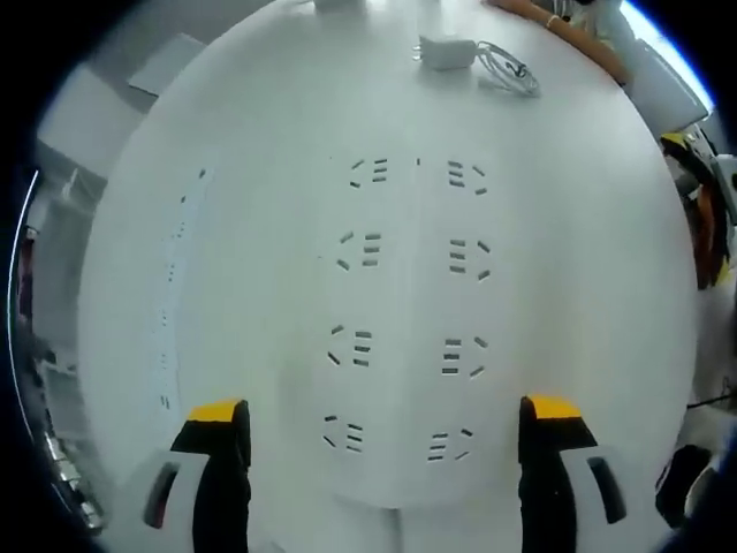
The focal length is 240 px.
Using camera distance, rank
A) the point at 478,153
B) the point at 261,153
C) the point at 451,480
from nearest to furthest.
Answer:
the point at 451,480, the point at 478,153, the point at 261,153

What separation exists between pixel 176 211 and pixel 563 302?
1.119 feet

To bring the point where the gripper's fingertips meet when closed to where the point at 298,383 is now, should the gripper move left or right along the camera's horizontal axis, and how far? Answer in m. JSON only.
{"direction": "left", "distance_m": 0.047}

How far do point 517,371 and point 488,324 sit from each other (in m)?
0.04

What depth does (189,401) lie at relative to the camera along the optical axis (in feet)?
0.47

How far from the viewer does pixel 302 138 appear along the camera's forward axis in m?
0.16

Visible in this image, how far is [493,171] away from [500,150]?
0.02m

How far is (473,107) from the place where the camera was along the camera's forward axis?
0.494ft

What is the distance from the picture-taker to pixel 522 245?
5.19 inches

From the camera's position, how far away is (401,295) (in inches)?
5.34

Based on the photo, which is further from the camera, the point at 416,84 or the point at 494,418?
the point at 416,84

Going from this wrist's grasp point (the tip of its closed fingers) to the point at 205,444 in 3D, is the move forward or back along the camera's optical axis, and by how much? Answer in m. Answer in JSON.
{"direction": "back", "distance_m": 0.069}

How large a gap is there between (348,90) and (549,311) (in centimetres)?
24.3

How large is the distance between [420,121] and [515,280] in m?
0.14

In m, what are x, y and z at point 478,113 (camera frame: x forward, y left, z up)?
(0.149, -0.081, 0.145)

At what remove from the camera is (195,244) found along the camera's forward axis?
163 mm

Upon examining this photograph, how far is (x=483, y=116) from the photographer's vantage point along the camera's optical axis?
148 mm

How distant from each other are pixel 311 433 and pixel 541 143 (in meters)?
0.27

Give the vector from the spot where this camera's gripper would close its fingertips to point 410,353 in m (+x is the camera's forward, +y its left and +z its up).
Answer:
(0.006, -0.019, 0.016)

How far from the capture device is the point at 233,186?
0.17m

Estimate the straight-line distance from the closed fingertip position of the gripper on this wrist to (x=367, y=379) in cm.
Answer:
0.8

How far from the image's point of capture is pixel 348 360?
134mm

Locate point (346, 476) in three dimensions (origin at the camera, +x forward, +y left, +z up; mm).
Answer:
(123, 22, -120)

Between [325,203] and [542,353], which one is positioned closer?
[542,353]

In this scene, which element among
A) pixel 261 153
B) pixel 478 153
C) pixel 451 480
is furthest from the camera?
pixel 261 153

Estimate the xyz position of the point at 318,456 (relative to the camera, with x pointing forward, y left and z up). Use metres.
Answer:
(0.127, 0.040, -0.107)

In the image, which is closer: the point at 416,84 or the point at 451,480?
the point at 451,480
